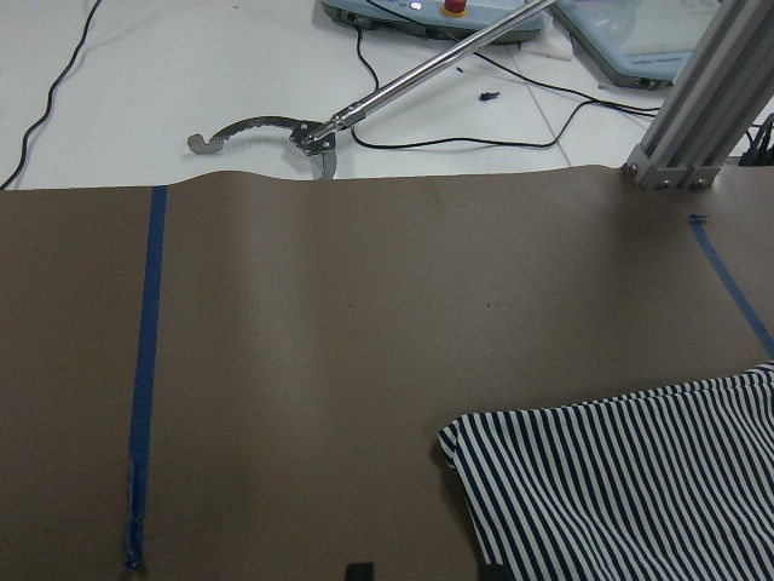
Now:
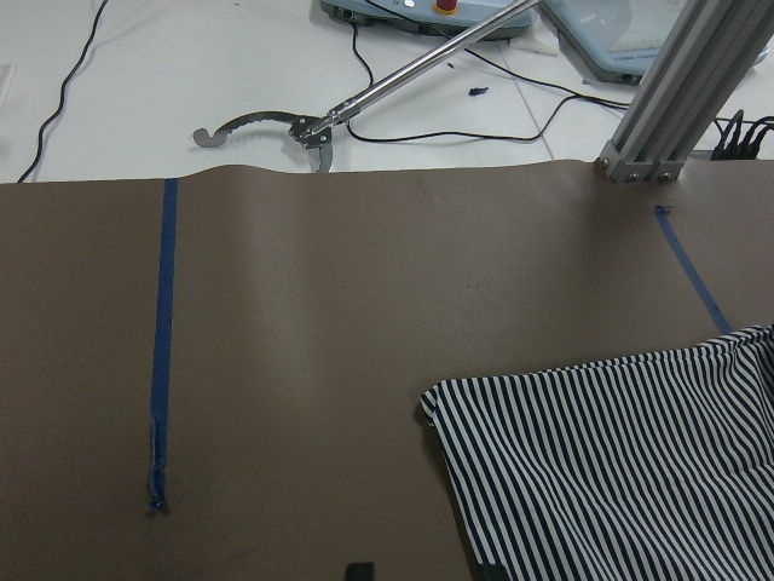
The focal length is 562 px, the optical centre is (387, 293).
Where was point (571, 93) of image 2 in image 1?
[587, 98]
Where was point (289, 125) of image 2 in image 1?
[290, 130]
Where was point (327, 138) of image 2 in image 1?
[330, 144]
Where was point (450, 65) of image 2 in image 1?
[459, 70]
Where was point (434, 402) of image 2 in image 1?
[455, 440]
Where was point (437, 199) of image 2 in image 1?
[451, 208]
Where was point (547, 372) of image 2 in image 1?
[582, 404]
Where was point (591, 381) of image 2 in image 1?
[633, 415]
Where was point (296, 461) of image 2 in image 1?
[297, 511]
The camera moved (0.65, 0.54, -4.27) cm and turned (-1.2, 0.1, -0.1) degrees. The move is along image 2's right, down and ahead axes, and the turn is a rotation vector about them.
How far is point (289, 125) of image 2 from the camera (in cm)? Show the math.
Same point in image 1: (290, 130)
Lens distortion: small
Without the rotation = (290, 130) rotated by (1.2, -0.1, 0.1) degrees = (289, 117)
Parallax in y = 117 - 125 = -8 px, too small to triangulate
Depth ~ 64.8 cm
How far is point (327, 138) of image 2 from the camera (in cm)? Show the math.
Same point in image 1: (330, 144)
Lens distortion: small
Without the rotation = (330, 144) rotated by (1.2, -0.1, 0.1) degrees = (329, 131)
Parallax in y = 131 - 138 = -7 px, too small to triangulate
Depth ~ 61.5 cm
